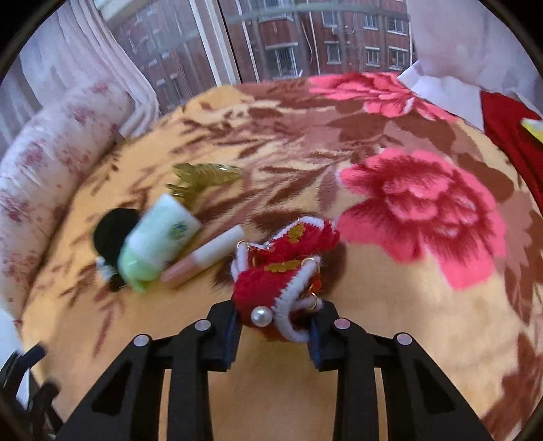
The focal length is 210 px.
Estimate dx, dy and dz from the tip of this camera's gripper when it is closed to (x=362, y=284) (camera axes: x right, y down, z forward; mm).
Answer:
(62, -2, 7)

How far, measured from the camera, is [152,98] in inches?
16.16

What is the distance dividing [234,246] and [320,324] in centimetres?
10.5

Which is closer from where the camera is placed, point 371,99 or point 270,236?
point 270,236

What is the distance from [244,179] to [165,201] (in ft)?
0.290

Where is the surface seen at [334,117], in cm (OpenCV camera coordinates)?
(9.2, -17.8, 27.0)

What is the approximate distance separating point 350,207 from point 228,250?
11.0cm

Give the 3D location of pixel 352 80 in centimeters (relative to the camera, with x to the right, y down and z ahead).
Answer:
(16.7, -32.9, 33.0)

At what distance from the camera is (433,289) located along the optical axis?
11.8 centimetres

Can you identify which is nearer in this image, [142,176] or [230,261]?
[230,261]

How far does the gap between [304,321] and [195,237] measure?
13.8cm

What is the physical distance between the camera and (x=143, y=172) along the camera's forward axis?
290 millimetres

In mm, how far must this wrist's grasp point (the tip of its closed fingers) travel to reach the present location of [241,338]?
42

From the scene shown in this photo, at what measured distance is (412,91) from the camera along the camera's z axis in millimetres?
268

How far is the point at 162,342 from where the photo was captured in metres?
0.069

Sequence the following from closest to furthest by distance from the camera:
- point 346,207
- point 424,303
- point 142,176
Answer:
point 424,303
point 346,207
point 142,176

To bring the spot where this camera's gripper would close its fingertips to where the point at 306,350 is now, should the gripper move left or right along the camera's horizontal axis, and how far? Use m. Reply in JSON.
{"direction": "right", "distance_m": 0.020}

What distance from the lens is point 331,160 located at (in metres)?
0.213

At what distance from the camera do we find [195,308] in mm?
150

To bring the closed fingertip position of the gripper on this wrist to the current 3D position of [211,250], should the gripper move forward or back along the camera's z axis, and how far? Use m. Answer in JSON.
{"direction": "forward", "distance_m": 0.037}

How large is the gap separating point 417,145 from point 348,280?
0.211m

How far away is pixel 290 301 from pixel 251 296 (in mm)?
17

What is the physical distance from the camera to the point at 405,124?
23.4 cm

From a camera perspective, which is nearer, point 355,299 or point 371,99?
point 355,299

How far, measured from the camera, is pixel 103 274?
0.550 feet

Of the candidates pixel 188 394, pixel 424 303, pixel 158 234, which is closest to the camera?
pixel 188 394

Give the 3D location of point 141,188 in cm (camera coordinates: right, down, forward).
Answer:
(-19.2, -6.9, 25.6)
